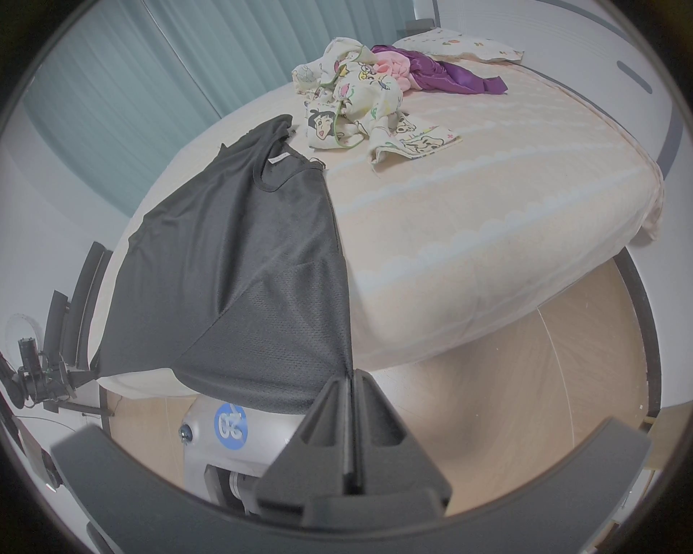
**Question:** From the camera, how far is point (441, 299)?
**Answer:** It's about 13.0 cm away.

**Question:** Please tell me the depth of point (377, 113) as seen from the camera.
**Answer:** Around 17.6 cm.

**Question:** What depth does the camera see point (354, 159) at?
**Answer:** It's 20.2 cm away.

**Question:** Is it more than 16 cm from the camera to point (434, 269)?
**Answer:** No

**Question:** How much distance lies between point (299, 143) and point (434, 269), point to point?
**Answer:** roughly 28.2 cm

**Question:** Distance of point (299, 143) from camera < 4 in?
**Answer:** No

